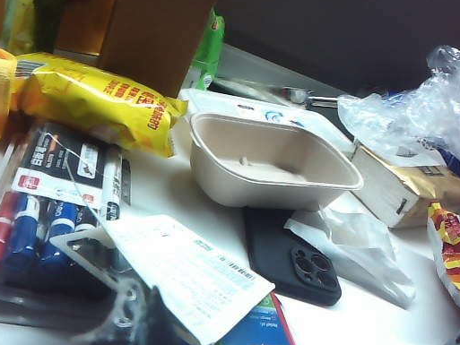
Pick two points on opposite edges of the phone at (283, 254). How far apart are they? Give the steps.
True span ≈ 10.2 cm
Endpoints: (248, 208), (321, 304)
Span in the image = √((321 - 248)² + (304 - 208)²) = 121 px
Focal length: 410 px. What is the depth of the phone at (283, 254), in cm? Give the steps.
Depth = focal length × true span / span in the image = 410 × 10.2 / 121 = 34.6 cm
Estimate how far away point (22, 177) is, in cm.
28.8
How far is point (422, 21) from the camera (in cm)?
64.4
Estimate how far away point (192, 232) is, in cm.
33.4
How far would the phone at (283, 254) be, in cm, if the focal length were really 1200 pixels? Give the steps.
Depth = focal length × true span / span in the image = 1200 × 10.2 / 121 = 101.2 cm
